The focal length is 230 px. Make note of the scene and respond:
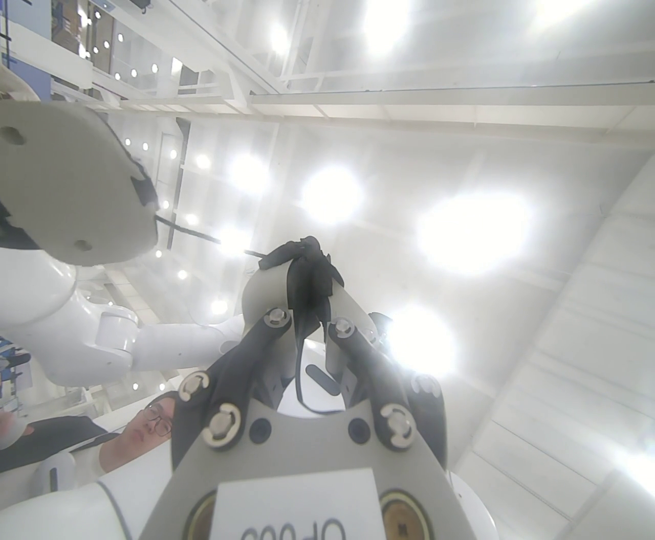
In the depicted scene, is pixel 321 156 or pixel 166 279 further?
pixel 166 279

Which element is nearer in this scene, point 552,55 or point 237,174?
point 552,55

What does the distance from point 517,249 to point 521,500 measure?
17.355ft

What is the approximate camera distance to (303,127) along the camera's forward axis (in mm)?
5661

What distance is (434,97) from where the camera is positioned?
4167 millimetres

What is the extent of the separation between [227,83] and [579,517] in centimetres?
1147.3

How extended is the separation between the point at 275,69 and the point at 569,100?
5632mm

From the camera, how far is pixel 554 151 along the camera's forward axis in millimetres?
3983

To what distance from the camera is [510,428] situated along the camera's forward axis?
15.734 feet

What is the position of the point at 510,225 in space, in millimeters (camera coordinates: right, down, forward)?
(3654, -795, 4253)

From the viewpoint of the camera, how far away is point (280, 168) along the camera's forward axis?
580.0 cm

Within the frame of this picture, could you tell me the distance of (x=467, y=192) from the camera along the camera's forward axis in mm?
4400

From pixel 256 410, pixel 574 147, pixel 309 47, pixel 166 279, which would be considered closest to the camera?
pixel 256 410

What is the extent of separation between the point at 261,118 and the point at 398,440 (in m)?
7.047

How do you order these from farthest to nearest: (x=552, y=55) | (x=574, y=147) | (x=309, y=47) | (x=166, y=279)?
(x=166, y=279) → (x=309, y=47) → (x=574, y=147) → (x=552, y=55)

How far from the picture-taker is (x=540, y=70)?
359.0 centimetres

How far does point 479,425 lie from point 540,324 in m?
2.659

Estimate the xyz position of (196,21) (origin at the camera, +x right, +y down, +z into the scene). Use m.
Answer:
(-2.161, -4.509, 4.165)

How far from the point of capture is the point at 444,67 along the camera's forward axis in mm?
4034

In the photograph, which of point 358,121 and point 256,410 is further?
point 358,121

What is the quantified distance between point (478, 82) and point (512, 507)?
8.435 meters

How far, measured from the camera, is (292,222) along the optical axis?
19.607ft

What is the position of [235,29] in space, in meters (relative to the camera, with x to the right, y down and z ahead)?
(-1.710, -5.153, 4.914)
